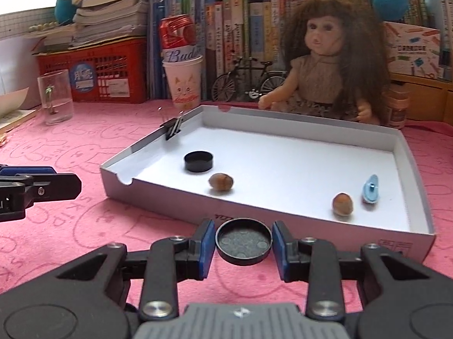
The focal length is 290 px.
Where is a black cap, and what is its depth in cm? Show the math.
Location: (199, 161)
Edges: (184, 162), (212, 162)
Size in pixels = 212 - 184 = 28 px
Real size: about 3.3 cm
Distance from the camera = focal length * real size / size in pixels = 290 * 3.3 / 28 = 34.2 cm
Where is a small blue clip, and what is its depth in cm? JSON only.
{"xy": [370, 189], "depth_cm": 27.7}
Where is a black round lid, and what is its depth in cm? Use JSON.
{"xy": [243, 241], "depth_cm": 14.8}
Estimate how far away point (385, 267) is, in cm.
7.8
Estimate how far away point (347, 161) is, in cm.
34.8
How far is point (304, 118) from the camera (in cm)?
40.6
